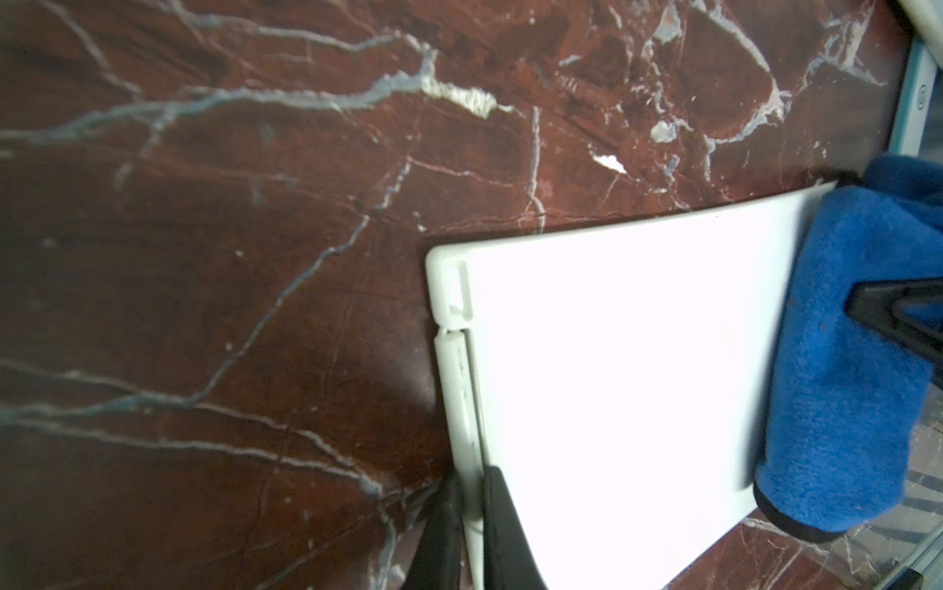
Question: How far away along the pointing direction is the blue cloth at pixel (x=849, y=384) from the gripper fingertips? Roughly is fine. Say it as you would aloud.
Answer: Five centimetres.

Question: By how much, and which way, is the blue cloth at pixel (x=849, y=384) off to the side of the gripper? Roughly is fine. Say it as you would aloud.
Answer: Seventeen centimetres right.

